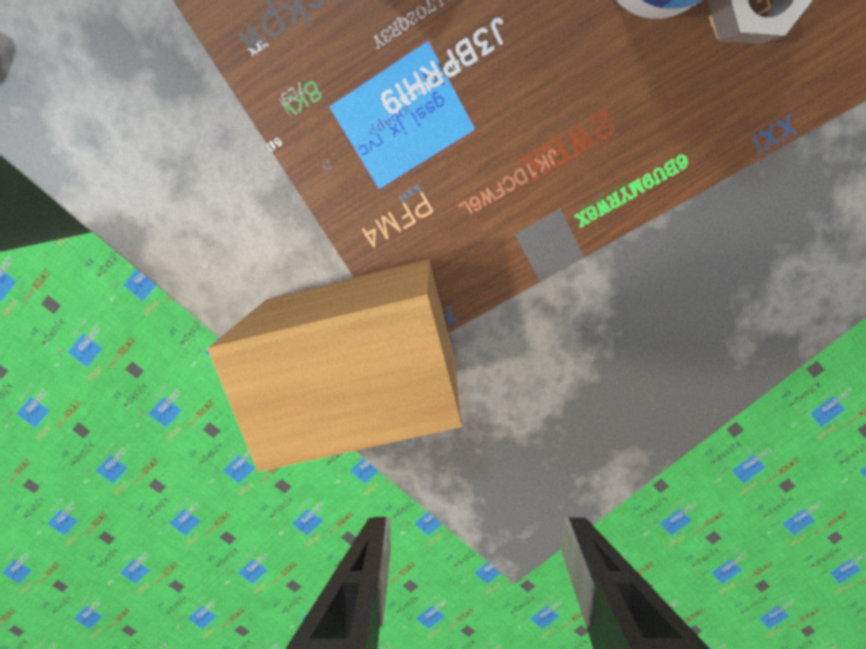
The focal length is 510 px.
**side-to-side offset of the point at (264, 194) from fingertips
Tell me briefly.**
Roughly 0.093 meters to the left for the point at (264, 194).

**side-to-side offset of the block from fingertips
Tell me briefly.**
Roughly 0.047 meters to the left for the block.

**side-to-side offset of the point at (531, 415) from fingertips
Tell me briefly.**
Roughly 0.043 meters to the right for the point at (531, 415).

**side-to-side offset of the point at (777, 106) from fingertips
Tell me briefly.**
Roughly 0.146 meters to the right for the point at (777, 106).

